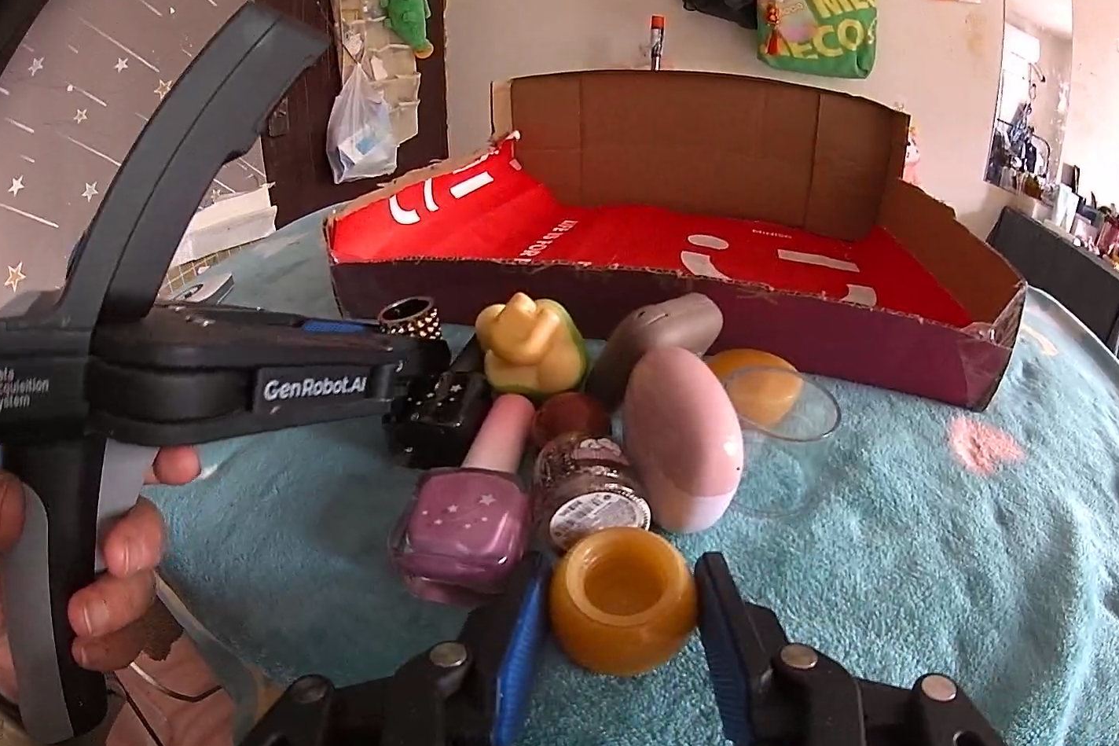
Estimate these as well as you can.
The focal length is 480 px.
[request] How wide must the gripper open to fit around the squat amber resin pot?
1: 17 millimetres
2: 33 millimetres
[reply] 2
[request] For this image, determine the depth of the purple square nail-polish bottle.
1: 253 millimetres
2: 55 millimetres
3: 117 millimetres
[reply] 3
[request] Camera-to-squat amber resin pot range?
1: 110 millimetres
2: 195 millimetres
[reply] 1
[request] Estimate the distance from the camera to the pink egg-shaped case.
1: 77 millimetres
2: 122 millimetres
[reply] 2
